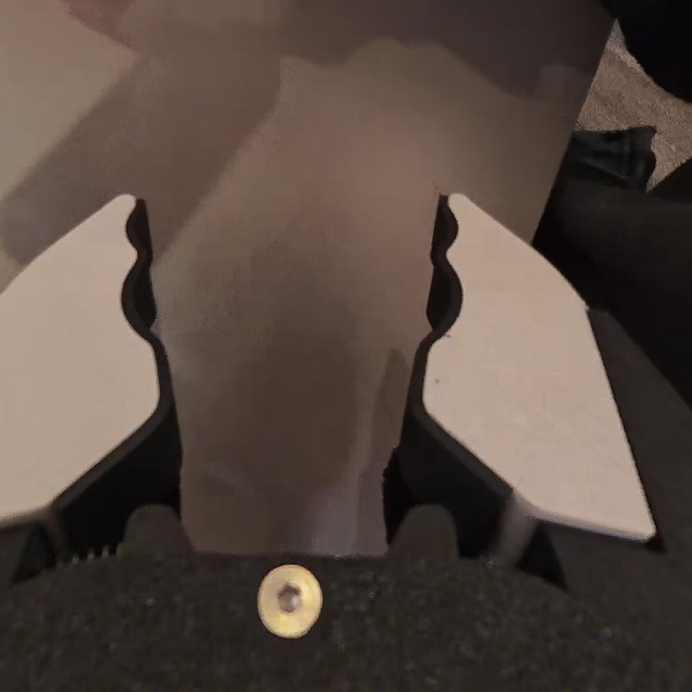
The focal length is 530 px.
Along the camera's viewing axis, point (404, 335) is 19.6 cm out.
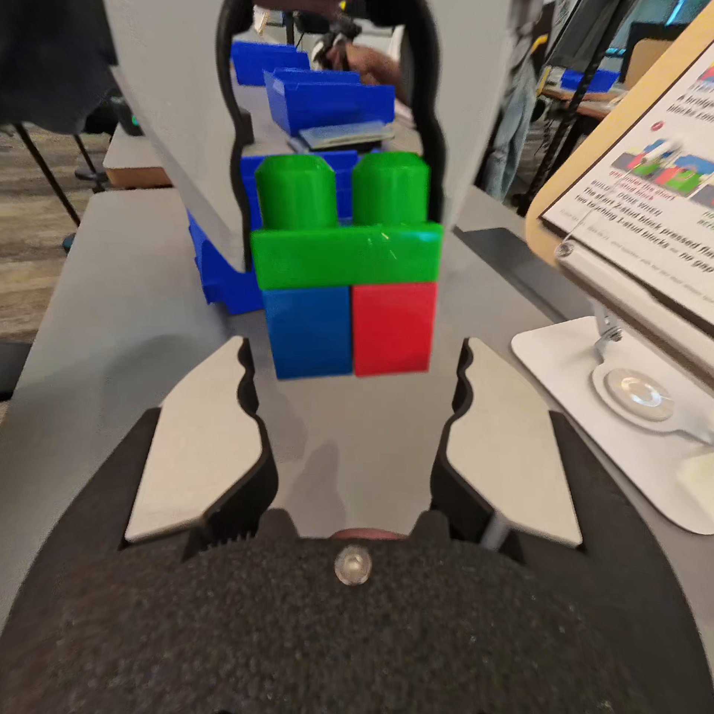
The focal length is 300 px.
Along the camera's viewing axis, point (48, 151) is 245.9 cm out.
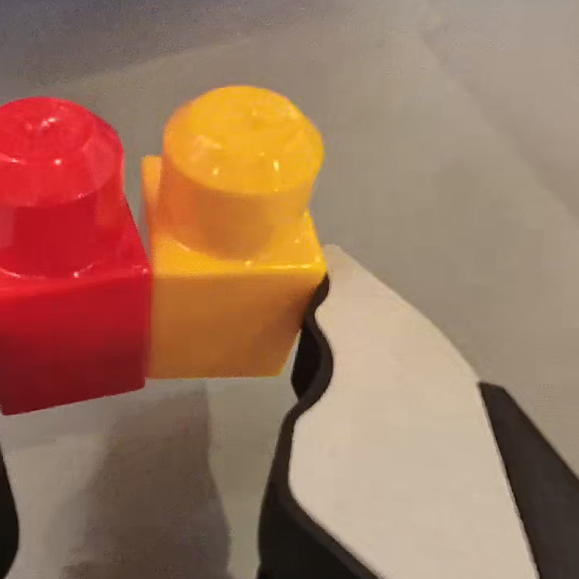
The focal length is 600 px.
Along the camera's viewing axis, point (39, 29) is 27.7 cm out.
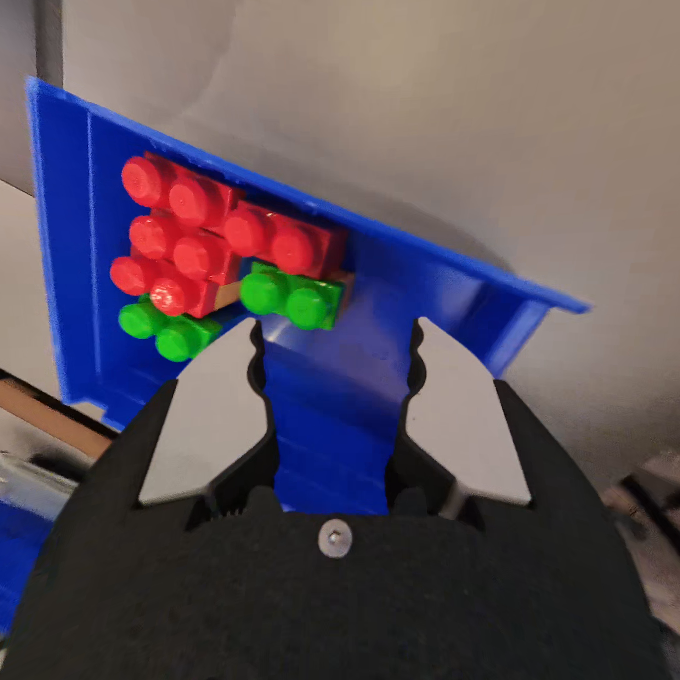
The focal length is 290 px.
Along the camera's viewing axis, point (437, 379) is 8.9 cm out.
